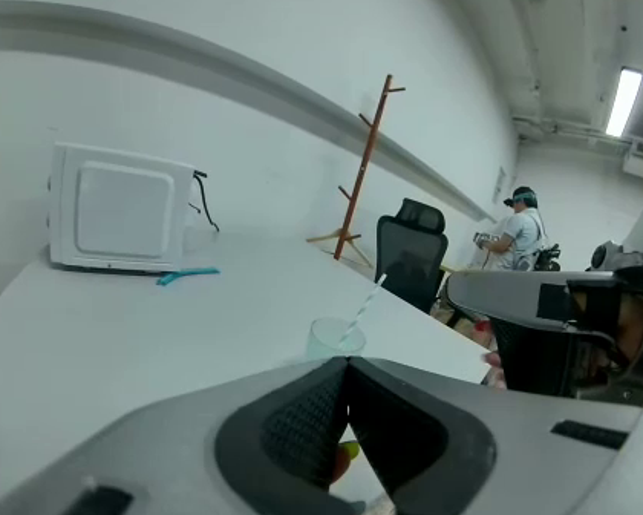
| distance from camera to the point at (322,172) (cm) | 130.7 |
| depth order the point at (440,236) vs the point at (161,293) - farther | point at (440,236) |
| the point at (423,356) depth (cm) | 45.6 |
| the point at (322,157) observed depth (cm) | 126.5 |
| farther item, the point at (389,319) vs the point at (381,337) | point at (389,319) |
| distance between the point at (322,172) and the point at (381,337) (cm) | 106.8 |
